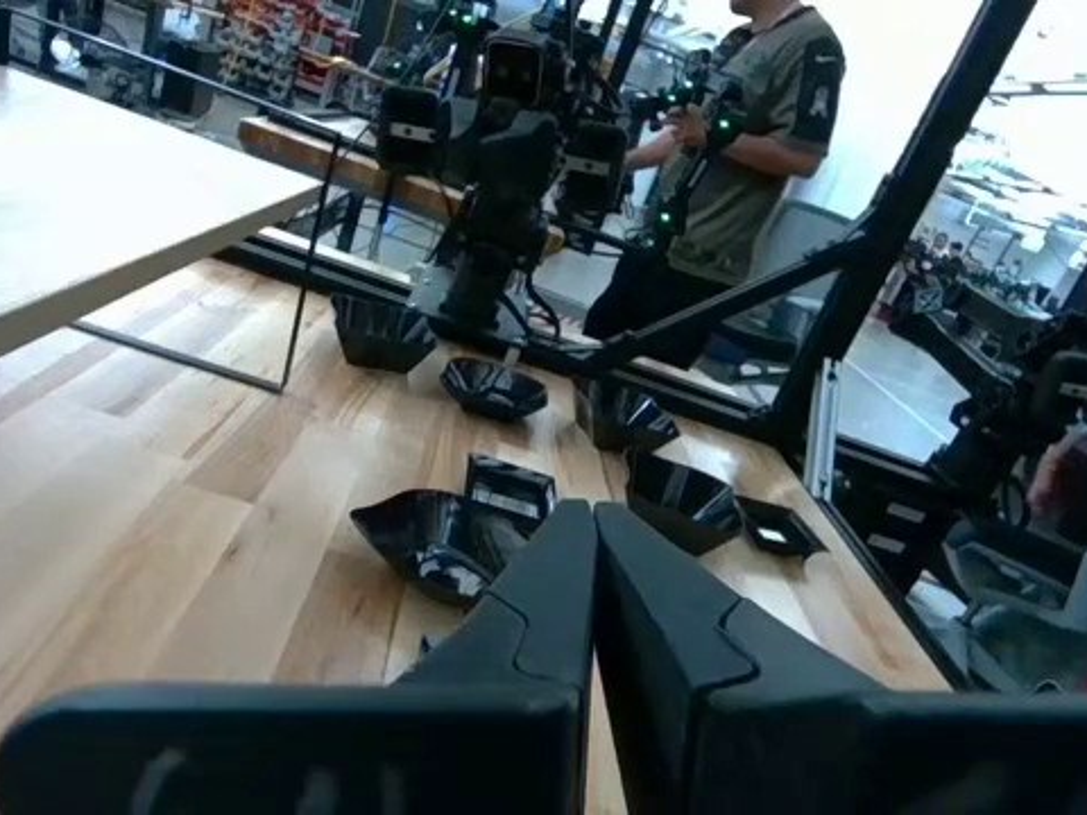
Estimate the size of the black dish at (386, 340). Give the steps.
Real size ≈ 8.2 cm
Edges: (337, 328), (432, 347)
Size in pixels = sqrt((432 - 337)^2 + (347 - 328)^2) = 97 px
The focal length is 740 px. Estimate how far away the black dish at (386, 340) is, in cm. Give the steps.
Depth = focal length * real size / size in pixels = 740 * 8.2 / 97 = 62.6 cm
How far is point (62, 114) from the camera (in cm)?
39.7
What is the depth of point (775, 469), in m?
0.796
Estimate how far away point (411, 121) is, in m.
0.566
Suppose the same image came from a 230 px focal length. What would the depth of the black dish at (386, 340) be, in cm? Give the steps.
Depth = focal length * real size / size in pixels = 230 * 8.2 / 97 = 19.4 cm
